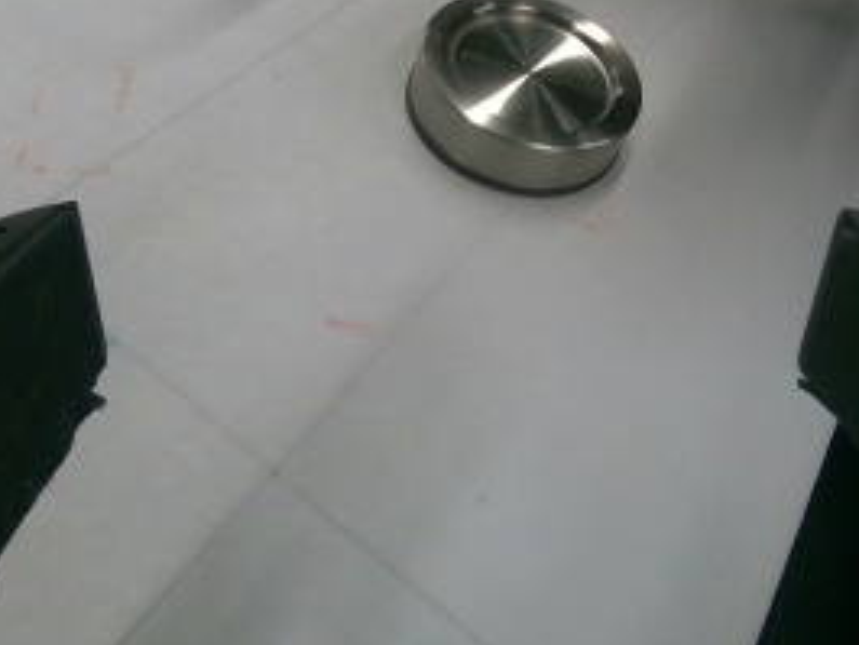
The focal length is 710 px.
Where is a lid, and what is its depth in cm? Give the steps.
Position in the image: (523, 89)
Edges: (420, 55), (626, 132)
Span in the image = √((626 − 420)² + (132 − 55)²) = 220 px
Actual span ≈ 6.8 cm
Distance = focal length × actual span / span in the image = 710 × 6.8 / 220 = 21.9 cm
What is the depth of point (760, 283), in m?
0.215
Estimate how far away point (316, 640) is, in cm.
14.1
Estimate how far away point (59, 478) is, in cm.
14.8
